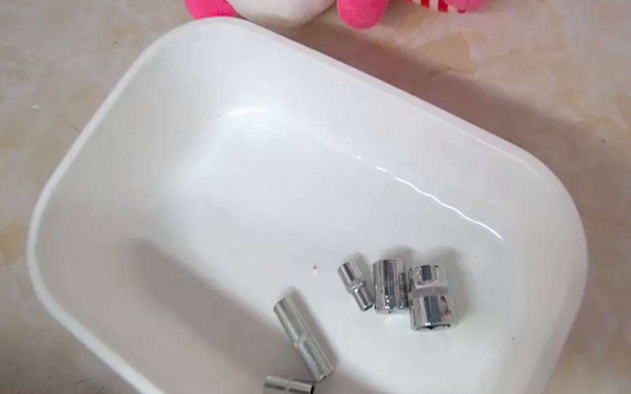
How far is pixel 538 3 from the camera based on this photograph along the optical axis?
0.979 ft

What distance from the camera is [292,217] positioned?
0.284m

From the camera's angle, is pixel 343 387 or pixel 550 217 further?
pixel 343 387

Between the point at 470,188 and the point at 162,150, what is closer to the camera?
the point at 470,188

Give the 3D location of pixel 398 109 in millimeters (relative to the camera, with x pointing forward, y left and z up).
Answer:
(227, -40, 38)

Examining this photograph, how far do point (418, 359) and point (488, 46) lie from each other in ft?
0.605

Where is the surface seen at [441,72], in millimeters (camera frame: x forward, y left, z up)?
(297, -80, 72)

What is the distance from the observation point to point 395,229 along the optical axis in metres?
0.265

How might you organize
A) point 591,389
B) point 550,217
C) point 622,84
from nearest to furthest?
point 550,217
point 591,389
point 622,84

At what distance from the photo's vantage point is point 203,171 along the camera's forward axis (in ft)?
1.023

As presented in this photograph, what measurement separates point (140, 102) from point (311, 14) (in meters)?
0.114

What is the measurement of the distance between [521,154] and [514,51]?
11.9 cm

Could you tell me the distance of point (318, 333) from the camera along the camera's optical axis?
25.7 centimetres

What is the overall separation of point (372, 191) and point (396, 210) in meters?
0.018

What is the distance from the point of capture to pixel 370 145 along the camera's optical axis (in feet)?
0.889

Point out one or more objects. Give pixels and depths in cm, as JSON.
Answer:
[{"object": "short socket", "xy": [290, 388], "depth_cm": 24.7}]

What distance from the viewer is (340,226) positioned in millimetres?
274

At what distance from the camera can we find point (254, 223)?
0.290 metres
